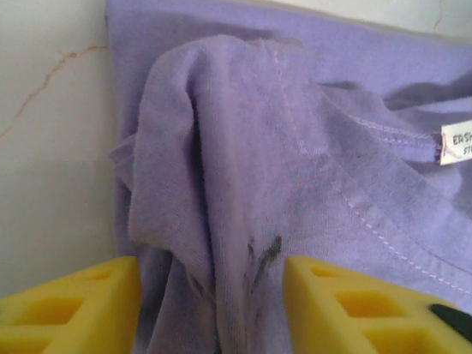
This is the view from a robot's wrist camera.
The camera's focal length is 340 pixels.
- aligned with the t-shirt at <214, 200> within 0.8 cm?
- No.
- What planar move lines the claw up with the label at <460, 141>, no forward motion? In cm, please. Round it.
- Right by 12 cm and up by 1 cm.
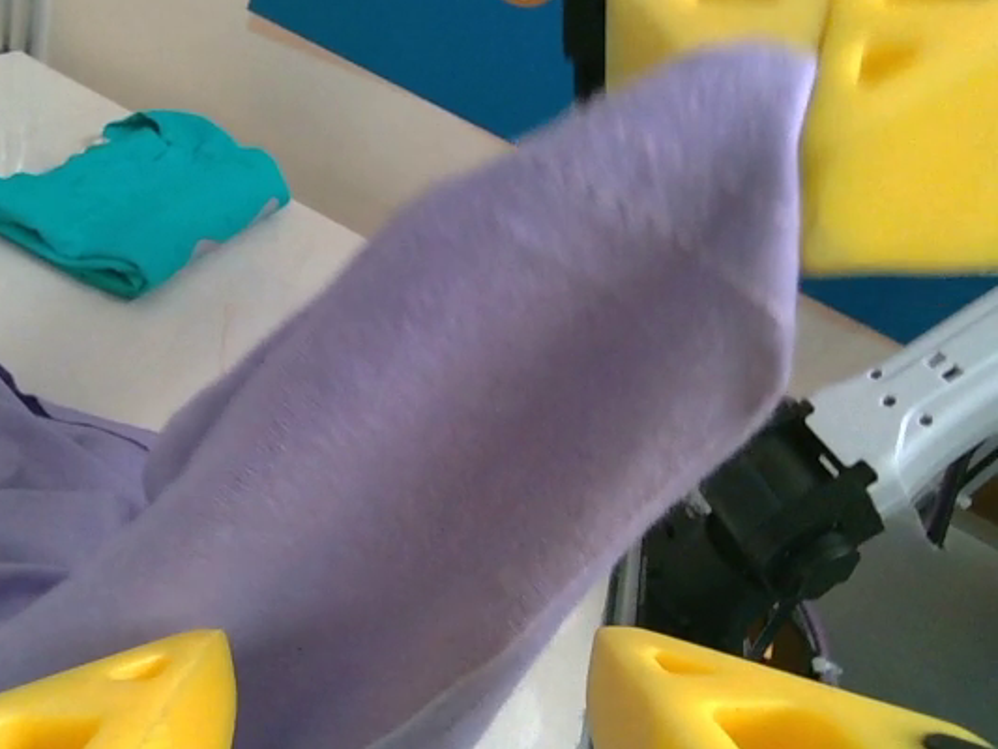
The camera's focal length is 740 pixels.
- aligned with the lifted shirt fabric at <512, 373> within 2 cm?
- No.
